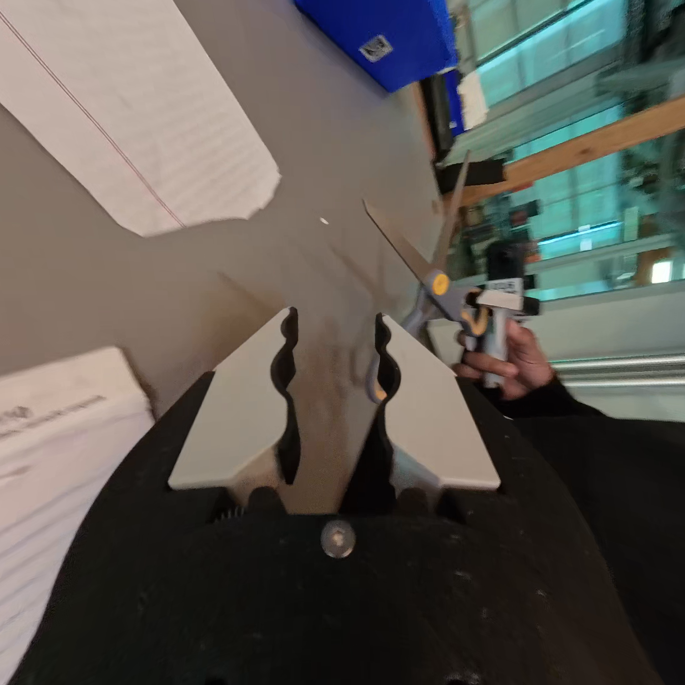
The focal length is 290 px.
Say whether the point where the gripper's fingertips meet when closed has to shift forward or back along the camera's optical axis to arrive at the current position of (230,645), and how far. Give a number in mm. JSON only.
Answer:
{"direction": "back", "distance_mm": 113}

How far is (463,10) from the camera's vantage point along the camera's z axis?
14.469ft

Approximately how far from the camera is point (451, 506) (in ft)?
0.207

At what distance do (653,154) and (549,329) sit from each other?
3.178m

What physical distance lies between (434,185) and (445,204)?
1.821 m

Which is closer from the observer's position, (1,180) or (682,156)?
(1,180)

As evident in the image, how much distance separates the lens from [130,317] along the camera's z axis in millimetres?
130

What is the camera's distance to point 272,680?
0.037 meters

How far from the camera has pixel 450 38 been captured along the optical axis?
0.415 meters

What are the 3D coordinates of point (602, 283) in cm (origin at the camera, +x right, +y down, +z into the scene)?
(349.8, -79.6, 387.4)

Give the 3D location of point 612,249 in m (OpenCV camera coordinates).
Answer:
(3.026, -1.043, 3.227)

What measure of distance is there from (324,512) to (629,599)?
0.198 metres

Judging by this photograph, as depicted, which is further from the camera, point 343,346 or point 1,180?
point 343,346

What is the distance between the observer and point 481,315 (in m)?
0.278

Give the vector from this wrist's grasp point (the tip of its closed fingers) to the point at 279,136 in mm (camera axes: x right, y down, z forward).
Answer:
(-51, -151, 77)

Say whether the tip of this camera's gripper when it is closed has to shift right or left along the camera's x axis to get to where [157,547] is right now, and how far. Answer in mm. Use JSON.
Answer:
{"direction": "left", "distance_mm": 34}

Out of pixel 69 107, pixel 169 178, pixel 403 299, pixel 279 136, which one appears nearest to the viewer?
pixel 69 107

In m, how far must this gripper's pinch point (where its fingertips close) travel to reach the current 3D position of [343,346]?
0.119

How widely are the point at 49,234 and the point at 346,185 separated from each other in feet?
0.884

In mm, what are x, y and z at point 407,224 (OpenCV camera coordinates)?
(105, -191, 468)

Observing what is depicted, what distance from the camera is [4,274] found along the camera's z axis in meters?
0.100

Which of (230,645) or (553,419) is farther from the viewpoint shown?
(553,419)

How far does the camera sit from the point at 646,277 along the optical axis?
11.806ft

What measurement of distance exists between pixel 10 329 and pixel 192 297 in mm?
68

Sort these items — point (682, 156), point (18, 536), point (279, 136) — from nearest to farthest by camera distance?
point (18, 536)
point (279, 136)
point (682, 156)

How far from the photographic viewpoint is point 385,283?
0.369m
